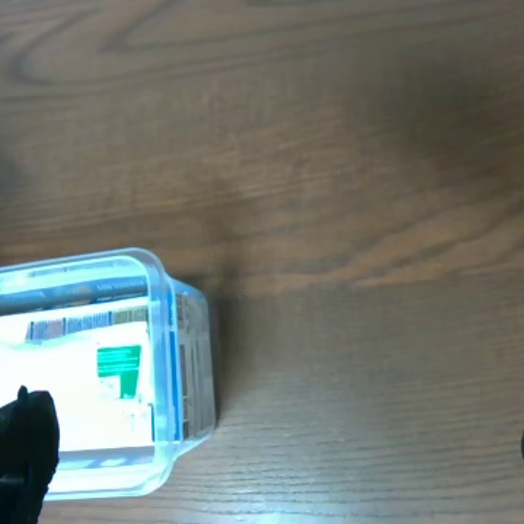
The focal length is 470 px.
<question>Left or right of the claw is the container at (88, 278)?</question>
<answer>My answer: left.</answer>
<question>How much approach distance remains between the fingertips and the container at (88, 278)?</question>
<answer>19.4 cm or so.</answer>
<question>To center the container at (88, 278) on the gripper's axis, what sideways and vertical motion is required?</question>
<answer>It's 12.9 cm left and 6.4 cm down in the gripper's frame.</answer>
